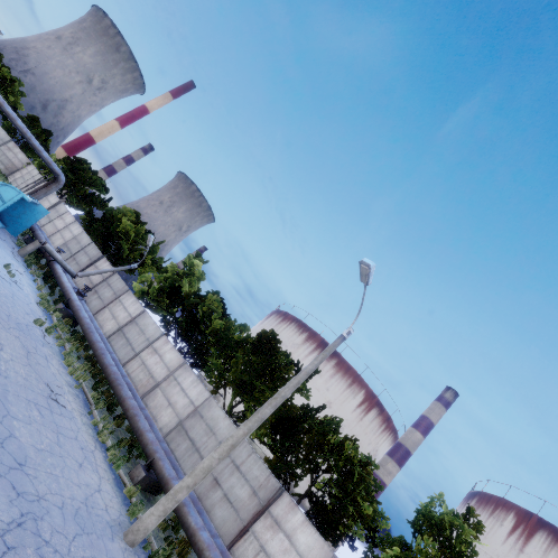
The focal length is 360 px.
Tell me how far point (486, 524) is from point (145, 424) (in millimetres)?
79064

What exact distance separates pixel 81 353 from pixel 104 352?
100 inches

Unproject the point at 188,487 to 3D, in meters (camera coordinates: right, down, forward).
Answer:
(-2.56, 6.01, 10.28)

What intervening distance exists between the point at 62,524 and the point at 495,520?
8308cm

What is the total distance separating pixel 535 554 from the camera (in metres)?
56.2

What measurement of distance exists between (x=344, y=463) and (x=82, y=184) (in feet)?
157

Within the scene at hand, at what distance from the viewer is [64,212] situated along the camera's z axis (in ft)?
122

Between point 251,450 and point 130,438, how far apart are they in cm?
497

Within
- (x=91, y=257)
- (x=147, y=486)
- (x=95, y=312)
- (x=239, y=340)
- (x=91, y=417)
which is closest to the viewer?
(x=147, y=486)

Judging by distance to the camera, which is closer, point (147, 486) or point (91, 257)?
point (147, 486)

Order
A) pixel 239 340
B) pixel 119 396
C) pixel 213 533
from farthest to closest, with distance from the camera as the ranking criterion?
pixel 239 340, pixel 119 396, pixel 213 533

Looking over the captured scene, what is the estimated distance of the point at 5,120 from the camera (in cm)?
5166

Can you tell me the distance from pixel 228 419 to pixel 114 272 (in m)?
16.2

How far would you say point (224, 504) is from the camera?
14231 millimetres

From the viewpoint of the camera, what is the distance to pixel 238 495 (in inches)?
562

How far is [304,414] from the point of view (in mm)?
19041

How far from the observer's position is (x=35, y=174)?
46.9 m

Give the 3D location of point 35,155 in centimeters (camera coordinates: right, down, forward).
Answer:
(-3467, -1763, 5352)

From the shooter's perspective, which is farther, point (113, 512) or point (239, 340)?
point (239, 340)

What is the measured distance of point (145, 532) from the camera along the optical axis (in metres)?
9.85

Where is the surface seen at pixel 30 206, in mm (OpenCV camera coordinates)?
(-17283, -5017, 26124)

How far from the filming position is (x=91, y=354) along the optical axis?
19331 millimetres

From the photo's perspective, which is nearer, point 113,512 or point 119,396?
point 113,512
